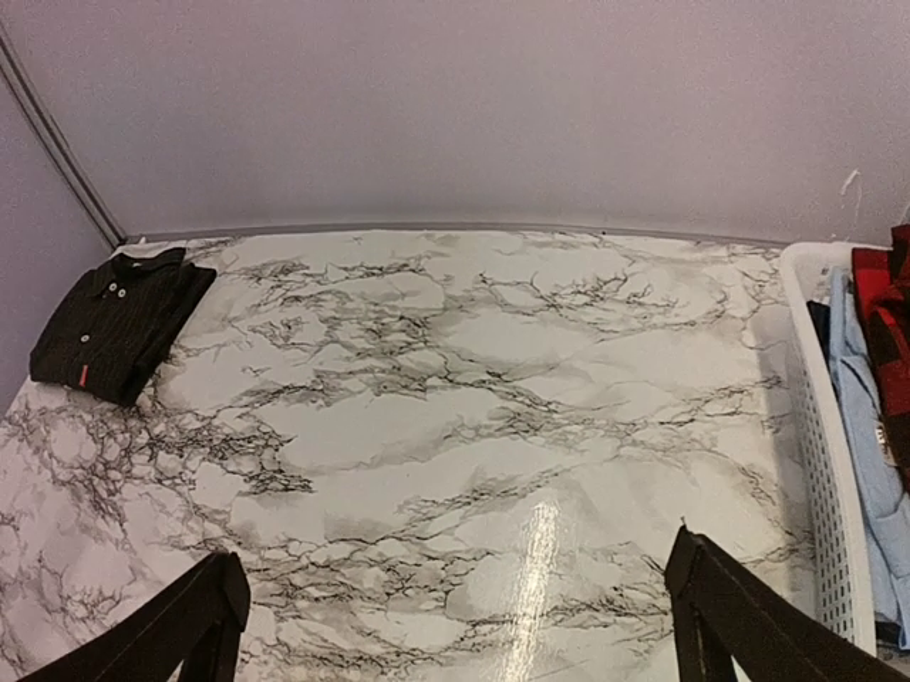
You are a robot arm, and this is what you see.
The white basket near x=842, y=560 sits 27 centimetres from the gripper's fingertips.
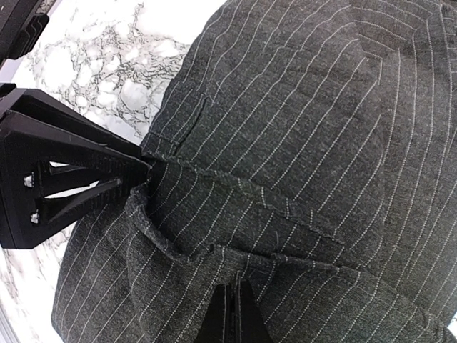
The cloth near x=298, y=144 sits 7 centimetres from the gripper's fingertips.
